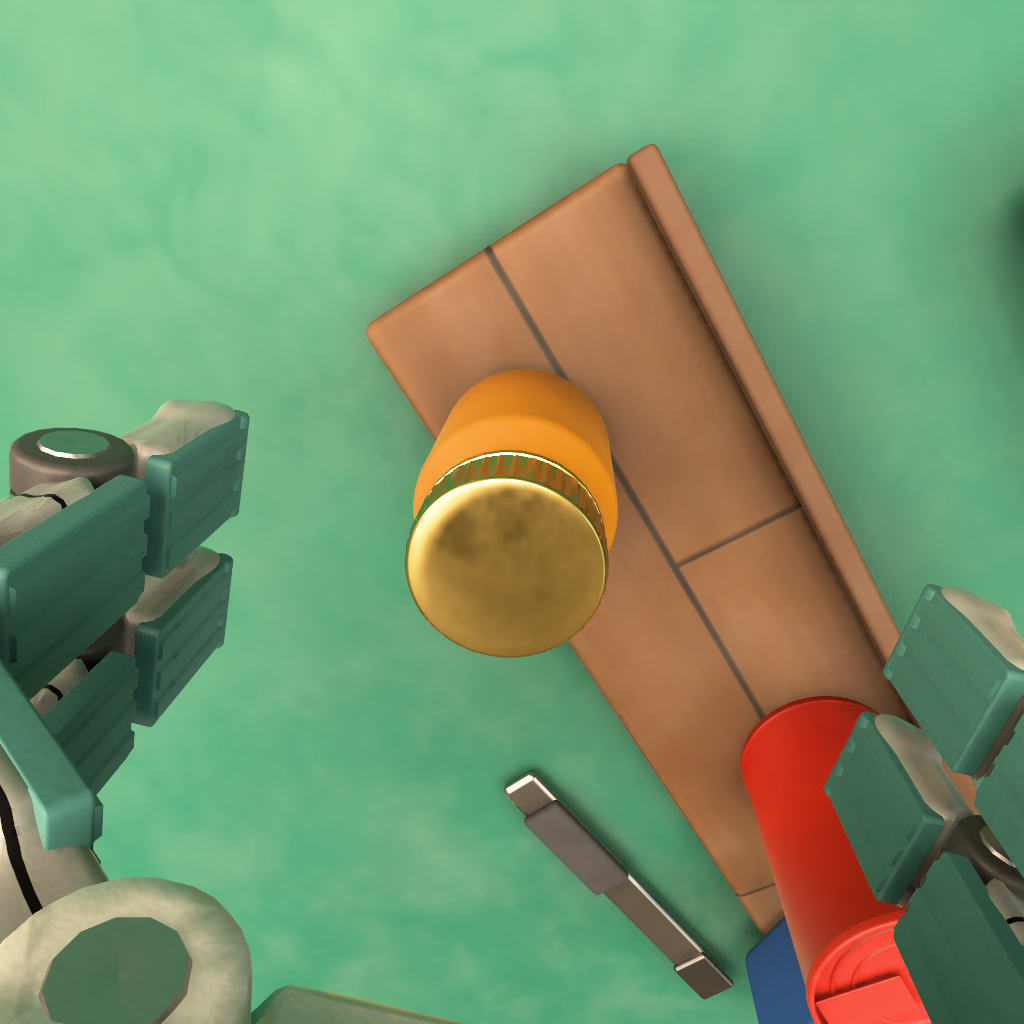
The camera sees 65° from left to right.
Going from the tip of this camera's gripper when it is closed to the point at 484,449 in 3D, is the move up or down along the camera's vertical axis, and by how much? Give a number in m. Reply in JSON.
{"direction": "up", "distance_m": 0.034}

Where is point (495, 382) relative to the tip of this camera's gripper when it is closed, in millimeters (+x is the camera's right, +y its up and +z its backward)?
(-13, 57, -89)

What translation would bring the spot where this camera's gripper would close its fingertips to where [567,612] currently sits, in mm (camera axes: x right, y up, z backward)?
(4, -4, -34)

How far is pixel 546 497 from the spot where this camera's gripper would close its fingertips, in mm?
32

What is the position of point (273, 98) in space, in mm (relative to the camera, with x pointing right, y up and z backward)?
(-71, 123, -238)

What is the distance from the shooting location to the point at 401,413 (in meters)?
0.272

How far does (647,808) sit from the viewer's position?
33.0 centimetres

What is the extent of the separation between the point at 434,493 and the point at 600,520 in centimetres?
3.8

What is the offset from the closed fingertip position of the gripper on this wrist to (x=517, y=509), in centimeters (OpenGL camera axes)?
(-0.7, 1.9, -2.5)

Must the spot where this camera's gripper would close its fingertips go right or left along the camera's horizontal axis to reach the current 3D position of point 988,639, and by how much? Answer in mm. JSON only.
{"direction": "right", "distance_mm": 65}

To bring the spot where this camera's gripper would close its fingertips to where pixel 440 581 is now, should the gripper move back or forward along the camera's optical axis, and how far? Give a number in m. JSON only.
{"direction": "forward", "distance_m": 0.033}

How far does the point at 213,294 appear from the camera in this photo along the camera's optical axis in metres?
0.261

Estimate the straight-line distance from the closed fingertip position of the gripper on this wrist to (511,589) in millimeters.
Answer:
34

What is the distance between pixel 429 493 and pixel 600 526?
4.2 cm

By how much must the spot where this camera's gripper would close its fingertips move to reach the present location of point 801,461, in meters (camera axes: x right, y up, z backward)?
(0.076, 0.033, -0.087)

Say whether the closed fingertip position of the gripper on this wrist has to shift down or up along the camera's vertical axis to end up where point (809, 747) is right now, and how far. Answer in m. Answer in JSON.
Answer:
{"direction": "down", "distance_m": 0.061}

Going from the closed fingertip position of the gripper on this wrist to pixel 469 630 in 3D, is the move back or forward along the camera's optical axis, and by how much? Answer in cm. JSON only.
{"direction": "forward", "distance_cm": 3.7}

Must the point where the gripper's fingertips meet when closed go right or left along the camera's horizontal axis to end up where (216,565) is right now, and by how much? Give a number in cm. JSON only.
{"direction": "left", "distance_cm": 6.1}

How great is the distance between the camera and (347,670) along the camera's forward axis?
1.030 ft

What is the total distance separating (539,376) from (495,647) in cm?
9.1
